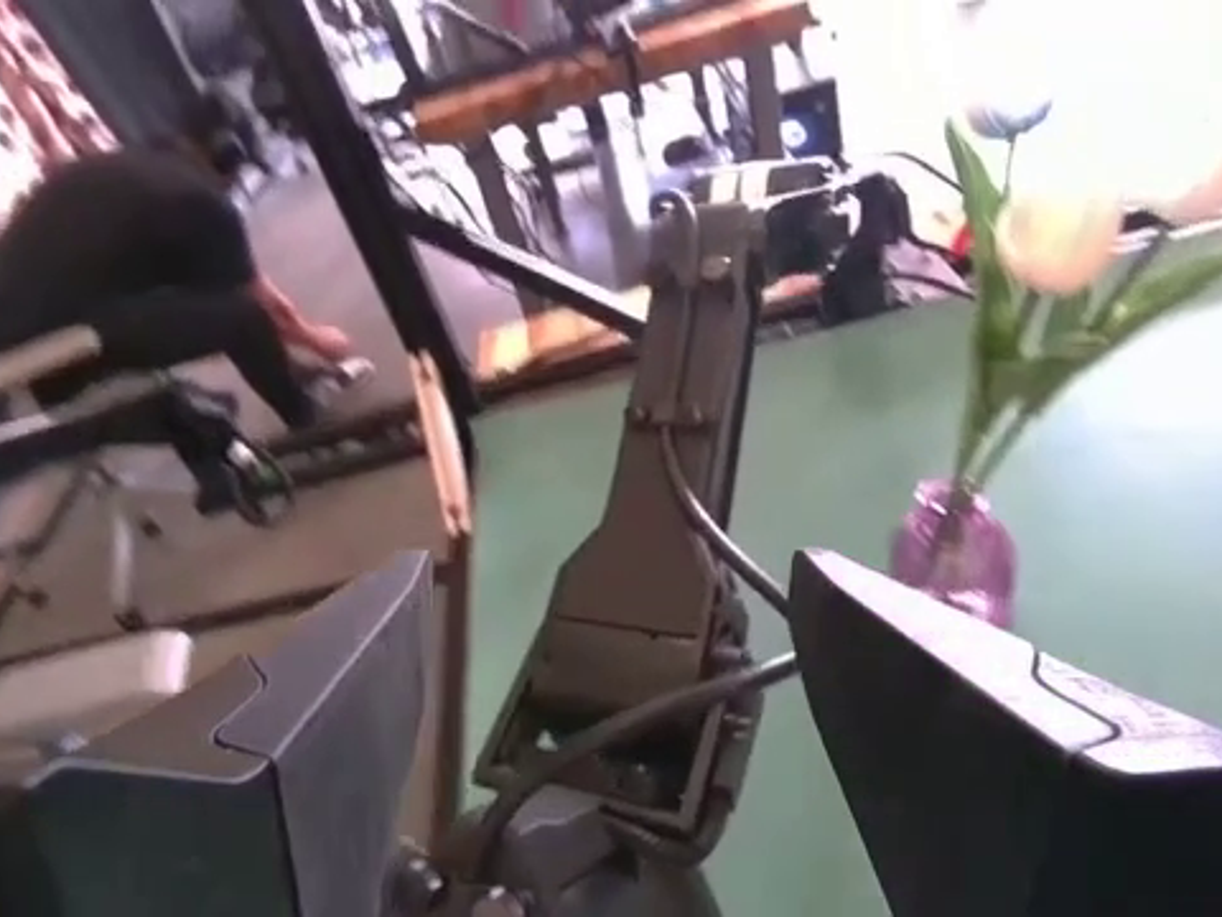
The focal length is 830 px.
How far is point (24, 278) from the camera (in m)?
1.764
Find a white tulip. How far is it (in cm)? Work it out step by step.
Position in the image: (1057, 227)
Endpoints: (1000, 221), (1110, 253)
Apparent size = √((1110 − 1000)² + (253 − 221)²) = 115 px
Real size ≈ 3.3 cm
Depth = focal length × real size / apparent size = 830 × 3.3 / 115 = 23.8 cm
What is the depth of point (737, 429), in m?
0.328
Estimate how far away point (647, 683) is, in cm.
27.6
